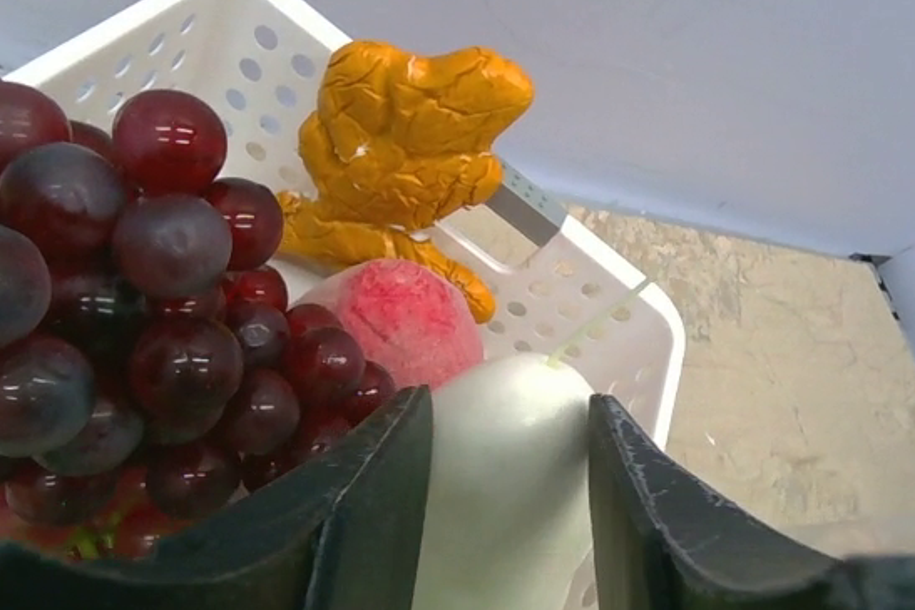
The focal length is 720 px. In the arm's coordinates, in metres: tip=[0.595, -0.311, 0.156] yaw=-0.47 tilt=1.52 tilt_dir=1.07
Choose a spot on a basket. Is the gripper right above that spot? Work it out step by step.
Basket: at (245, 35)
Spot straight below the gripper: (509, 407)
Error right in the picture ≈ -0.075 m
Error up in the picture ≈ 0.141 m
Picture right, in the arm's axes = (cos(yaw), sin(yaw)) = (cos(-0.47), sin(-0.47)) = (0.892, -0.453)
Picture up, in the arm's axes = (-sin(yaw), cos(yaw)) = (0.453, 0.892)
Move = error right · picture right + error up · picture up = -0.075 · (0.892, -0.453) + 0.141 · (0.453, 0.892) = (-0.003, 0.160) m
Target = tip + move = (0.595, -0.311) + (-0.003, 0.160) = (0.592, -0.151) m
Distance to move = √((-0.003)² + 0.160²) = 0.160 m
Lined up (within 0.02 m)? 0.160 ≥ 0.02, so no
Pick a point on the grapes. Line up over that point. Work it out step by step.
Grapes: at (77, 286)
Spot straight below the gripper: (509, 407)
Error right in the picture ≈ -0.081 m
Error up in the picture ≈ 0.005 m
Picture right, in the arm's axes = (cos(yaw), sin(yaw)) = (cos(-0.47), sin(-0.47)) = (0.892, -0.453)
Picture up, in the arm's axes = (-sin(yaw), cos(yaw)) = (0.453, 0.892)
Move = error right · picture right + error up · picture up = -0.081 · (0.892, -0.453) + 0.005 · (0.453, 0.892) = (-0.070, 0.041) m
Target = tip + move = (0.595, -0.311) + (-0.070, 0.041) = (0.525, -0.270) m
Distance to move = √((-0.070)² + 0.041²) = 0.081 m
Lined up before moving (within 0.02 m)? 0.081 ≥ 0.02, so no
